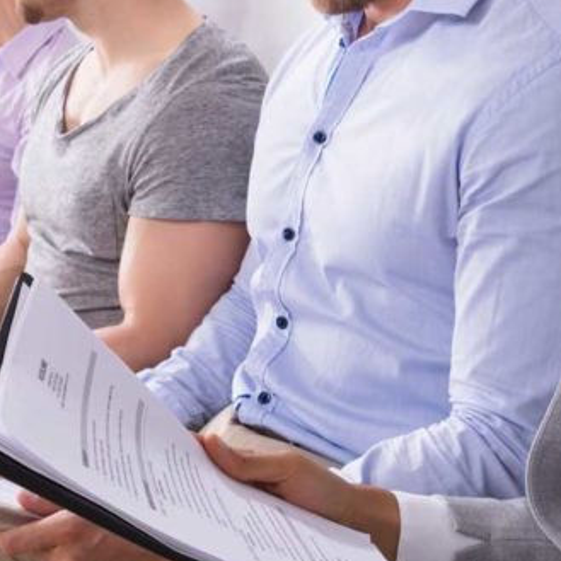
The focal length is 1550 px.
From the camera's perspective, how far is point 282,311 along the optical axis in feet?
5.52

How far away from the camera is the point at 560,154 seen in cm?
147

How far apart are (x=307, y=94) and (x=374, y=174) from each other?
0.25 metres

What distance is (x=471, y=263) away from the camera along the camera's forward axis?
1.47 meters

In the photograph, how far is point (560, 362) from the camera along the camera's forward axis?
1441 mm

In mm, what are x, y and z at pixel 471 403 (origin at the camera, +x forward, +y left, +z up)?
(1439, -175, -112)

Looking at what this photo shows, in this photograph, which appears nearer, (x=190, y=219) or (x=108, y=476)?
(x=108, y=476)

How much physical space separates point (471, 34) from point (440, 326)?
12.0 inches

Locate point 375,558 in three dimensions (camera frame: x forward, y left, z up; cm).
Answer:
(114, -7, -20)

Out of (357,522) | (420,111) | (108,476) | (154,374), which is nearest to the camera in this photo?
(108,476)

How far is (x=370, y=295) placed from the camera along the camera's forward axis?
1.59 metres

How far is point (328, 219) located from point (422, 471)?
329 millimetres

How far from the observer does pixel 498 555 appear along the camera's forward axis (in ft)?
4.20

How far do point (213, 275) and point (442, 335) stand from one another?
50 centimetres

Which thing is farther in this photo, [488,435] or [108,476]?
[488,435]

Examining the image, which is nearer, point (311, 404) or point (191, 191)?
point (311, 404)

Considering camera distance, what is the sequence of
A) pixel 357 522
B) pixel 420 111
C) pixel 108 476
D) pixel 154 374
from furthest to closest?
1. pixel 154 374
2. pixel 420 111
3. pixel 357 522
4. pixel 108 476

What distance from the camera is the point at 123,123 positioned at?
6.77 feet

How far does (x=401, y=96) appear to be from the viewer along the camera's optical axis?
161 cm

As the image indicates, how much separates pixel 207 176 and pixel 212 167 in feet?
0.06

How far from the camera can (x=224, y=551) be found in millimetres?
958

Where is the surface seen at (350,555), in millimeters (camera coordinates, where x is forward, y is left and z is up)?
(1123, -50, -193)

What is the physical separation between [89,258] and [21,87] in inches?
23.4
